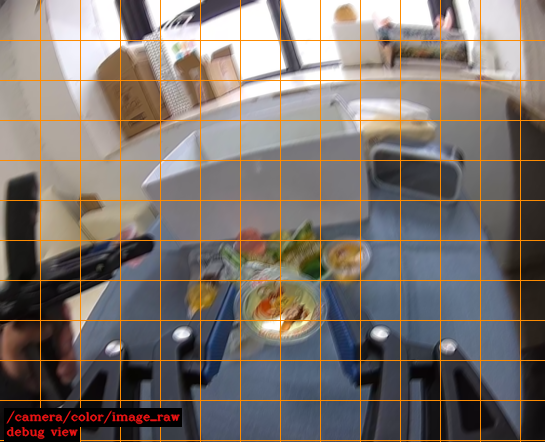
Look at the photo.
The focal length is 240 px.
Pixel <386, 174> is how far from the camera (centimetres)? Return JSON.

{"value_cm": 33.2}

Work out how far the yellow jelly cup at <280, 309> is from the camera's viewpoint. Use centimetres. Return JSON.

{"value_cm": 10.8}

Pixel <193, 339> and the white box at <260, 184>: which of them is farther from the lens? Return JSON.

{"value": "white box at <260, 184>"}

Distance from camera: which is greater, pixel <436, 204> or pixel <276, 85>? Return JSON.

{"value": "pixel <276, 85>"}

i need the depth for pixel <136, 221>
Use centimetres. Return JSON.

{"value_cm": 82.2}

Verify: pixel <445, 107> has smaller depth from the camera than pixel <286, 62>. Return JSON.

{"value": true}

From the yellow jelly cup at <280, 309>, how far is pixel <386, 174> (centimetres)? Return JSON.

{"value_cm": 30.6}

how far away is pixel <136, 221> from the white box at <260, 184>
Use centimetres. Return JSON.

{"value_cm": 76.1}

